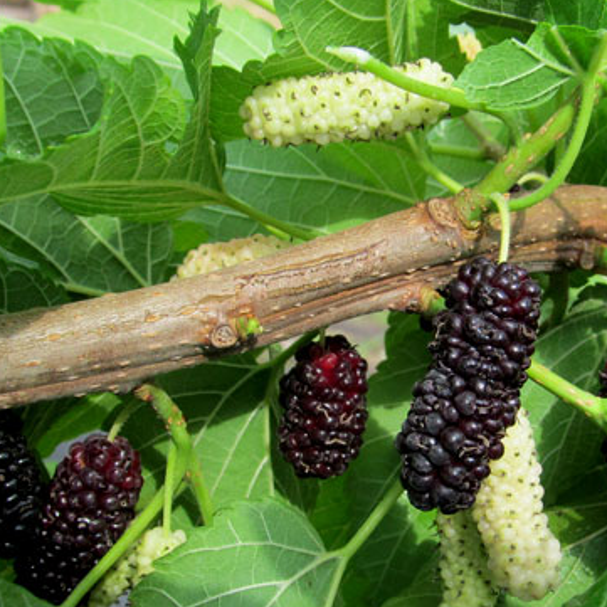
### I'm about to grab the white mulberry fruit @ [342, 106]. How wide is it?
0.9 cm

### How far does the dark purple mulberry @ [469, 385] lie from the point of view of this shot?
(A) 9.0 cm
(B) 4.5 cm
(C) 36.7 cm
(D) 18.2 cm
D

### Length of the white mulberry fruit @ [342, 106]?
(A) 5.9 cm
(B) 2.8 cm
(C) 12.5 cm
B

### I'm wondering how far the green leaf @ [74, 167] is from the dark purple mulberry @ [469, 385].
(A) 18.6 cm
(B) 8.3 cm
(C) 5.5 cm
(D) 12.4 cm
C

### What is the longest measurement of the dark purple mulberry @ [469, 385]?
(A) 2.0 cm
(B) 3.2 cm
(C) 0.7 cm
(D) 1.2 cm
B

